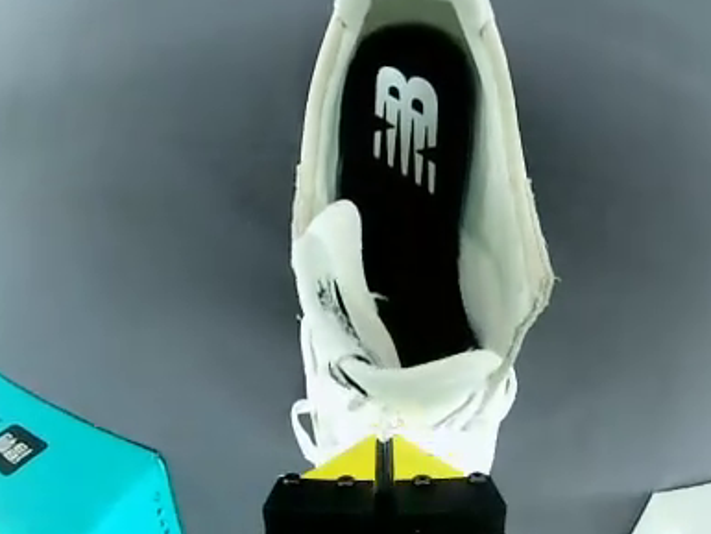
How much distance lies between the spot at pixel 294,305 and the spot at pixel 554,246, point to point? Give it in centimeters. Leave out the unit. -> 15.6
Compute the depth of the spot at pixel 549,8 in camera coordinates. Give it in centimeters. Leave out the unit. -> 18.2
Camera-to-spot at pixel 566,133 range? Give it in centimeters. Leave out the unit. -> 19.3
